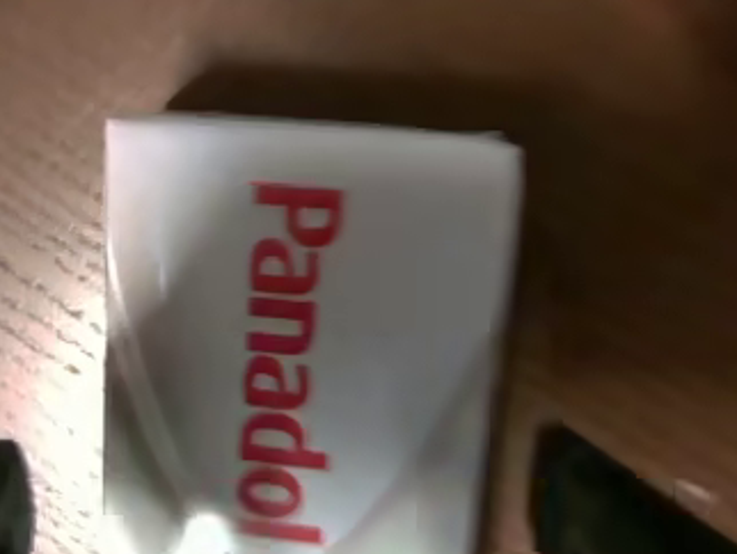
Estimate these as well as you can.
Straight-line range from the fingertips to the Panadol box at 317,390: 18 mm.
